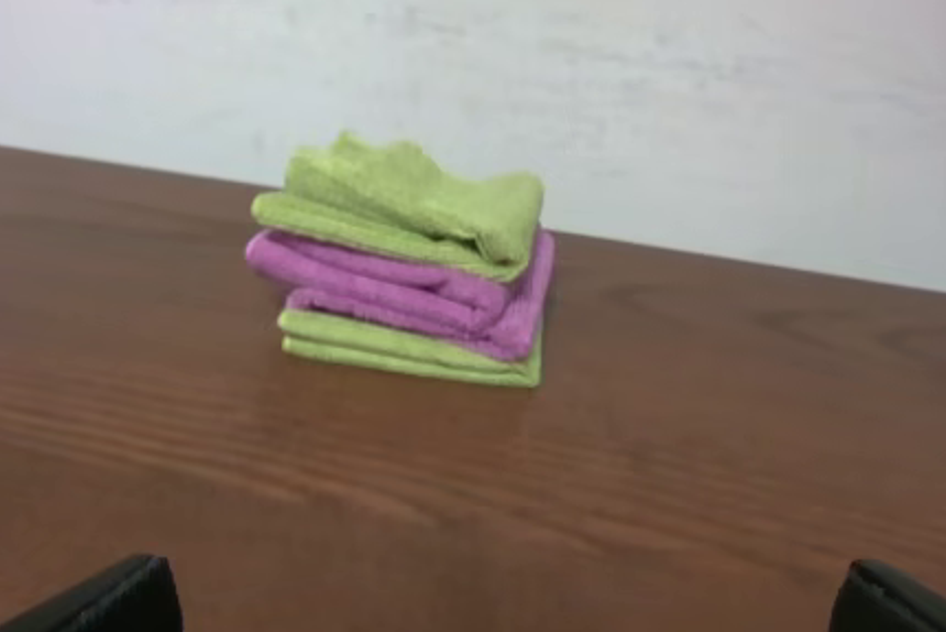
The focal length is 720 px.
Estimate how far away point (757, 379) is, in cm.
46.1
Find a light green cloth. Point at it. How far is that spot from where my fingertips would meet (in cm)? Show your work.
Where the fingertips would meet: at (491, 593), depth: about 9.5 cm
Light green cloth: at (368, 197), depth: about 38.8 cm
Ahead = object depth - fingertip depth = 38.8 - 9.5 = 29.3 cm
Right of the fingertips: about -7.0 cm
Down from the fingertips: about -11.2 cm
Distance = sqrt(ahead^2 + right^2 + down^2) = sqrt(29.3^2 + (-7.0)^2 + (-11.2)^2) = 32.1 cm
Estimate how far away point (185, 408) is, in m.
0.374
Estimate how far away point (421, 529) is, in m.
0.323
